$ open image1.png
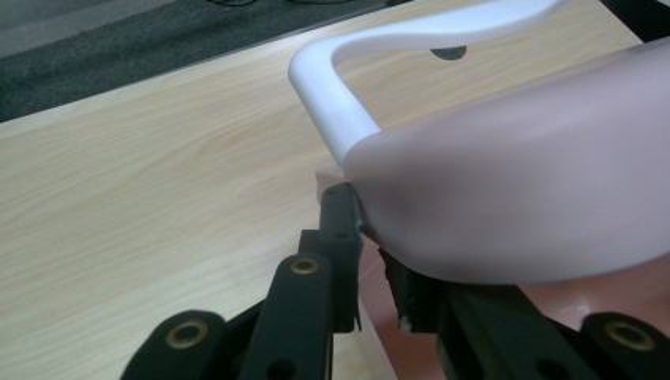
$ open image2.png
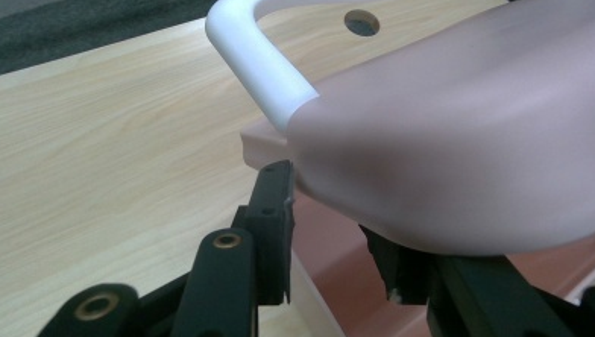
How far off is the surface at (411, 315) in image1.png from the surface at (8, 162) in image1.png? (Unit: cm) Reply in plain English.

The estimated distance from the surface at (411, 315) in image1.png to the surface at (8, 162) in image1.png is 42.1 centimeters.

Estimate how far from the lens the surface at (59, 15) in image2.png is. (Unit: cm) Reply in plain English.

The surface at (59, 15) in image2.png is at a depth of 114.9 centimeters.

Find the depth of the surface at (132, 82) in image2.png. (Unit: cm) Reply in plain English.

Along the camera's viewing axis, the surface at (132, 82) in image2.png is 35.0 centimeters out.

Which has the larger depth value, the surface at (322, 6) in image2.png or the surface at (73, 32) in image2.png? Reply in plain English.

Of the surface at (322, 6) in image2.png and the surface at (73, 32) in image2.png, the one with the larger depth is the surface at (73, 32) in image2.png.

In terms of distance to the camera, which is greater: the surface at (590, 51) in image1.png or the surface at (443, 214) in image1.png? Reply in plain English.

For the surface at (590, 51) in image1.png versus the surface at (443, 214) in image1.png, the deeper object is the surface at (590, 51) in image1.png.

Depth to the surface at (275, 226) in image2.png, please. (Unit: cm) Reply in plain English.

The distance between the lens and the surface at (275, 226) in image2.png is 7.6 centimeters.

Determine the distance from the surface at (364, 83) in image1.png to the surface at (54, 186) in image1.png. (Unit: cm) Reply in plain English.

The direct distance between the surface at (364, 83) in image1.png and the surface at (54, 186) in image1.png works out to 33.2 centimeters.

